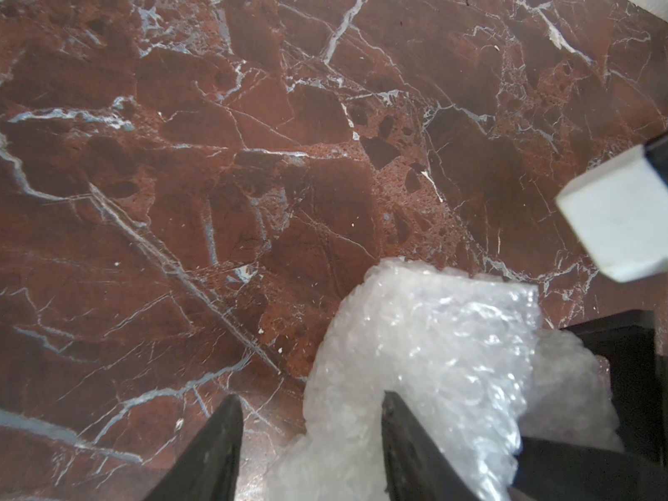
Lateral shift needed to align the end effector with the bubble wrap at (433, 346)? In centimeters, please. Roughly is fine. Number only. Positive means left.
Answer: -4
